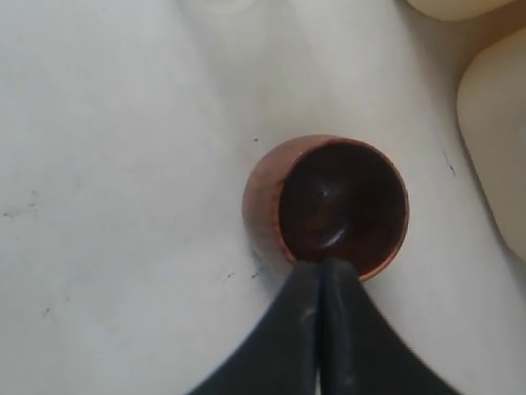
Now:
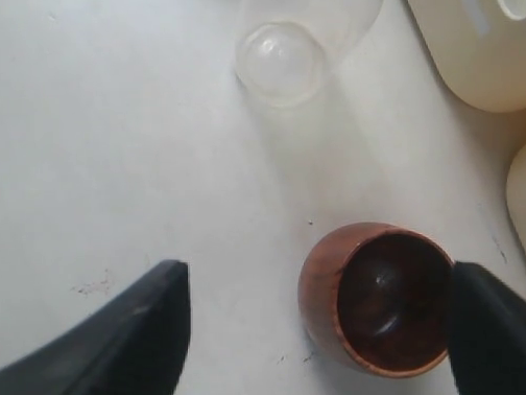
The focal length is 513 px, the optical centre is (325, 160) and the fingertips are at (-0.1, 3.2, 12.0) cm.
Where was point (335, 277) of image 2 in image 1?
[277, 188]
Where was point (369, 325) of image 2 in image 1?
[317, 239]
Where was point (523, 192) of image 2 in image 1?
[472, 103]
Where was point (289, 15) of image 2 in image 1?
out of view
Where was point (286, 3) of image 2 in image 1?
out of view
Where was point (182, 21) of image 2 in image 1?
out of view
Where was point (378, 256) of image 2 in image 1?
[324, 168]
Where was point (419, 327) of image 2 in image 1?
[365, 238]
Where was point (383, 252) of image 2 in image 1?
[329, 163]
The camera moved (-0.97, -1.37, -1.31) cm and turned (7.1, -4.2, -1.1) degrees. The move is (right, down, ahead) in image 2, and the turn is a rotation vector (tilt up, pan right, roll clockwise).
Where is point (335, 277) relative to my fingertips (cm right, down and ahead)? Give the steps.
In image 1: (277, 188)
Lens distortion: small
Corrected for the turn = (277, 188) rotated by (-7.1, 4.2, 1.1) degrees = (313, 252)
Parallax in y = 252 − 277 = -25 px
Pixels from centre = 252 − 160 = 92 px
Depth = (focal length × move down − pixels from centre × move ahead) / parallax = (513 × (-1.37) − 92 × (-1.31)) / (-25) = (-702.81 − (-120.52)) / (-25) = -582.29 / (-25) = 23.3 cm
Right of the camera = (x − centre x) × depth / focal length = (335 − 325) × 23.3 / 513 = 0.5 cm
Down from the camera = (y − centre y) × depth / focal length = (277 − 160) × 23.3 / 513 = 5.3 cm
From the fingertips = (right, down, depth) − fingertips = (0.5, 5.3, 23.3) − (-0.1, 3.2, 12.0) = (0.6, 2.1, 11.3) cm
Would the fingertips close on that exact spot? no
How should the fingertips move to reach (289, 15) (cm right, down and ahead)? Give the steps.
In image 1: out of view, so can't triangulate
Depth ≈ 21.6 cm
Right of the camera = (x − centre x) × depth / focal length = (289 − 325) × 21.6 / 513 = -1.5 cm
Down from the camera = (y − centre y) × depth / focal length = (15 − 160) × 21.6 / 513 = -6.1 cm
From the fingertips = (right, down, depth) − fingertips = (-1.5, -6.1, 21.6) − (-0.1, 3.2, 12.0) = (-1.4, -9.3, 9.6) cm
Would the fingertips close on that exact spot? no
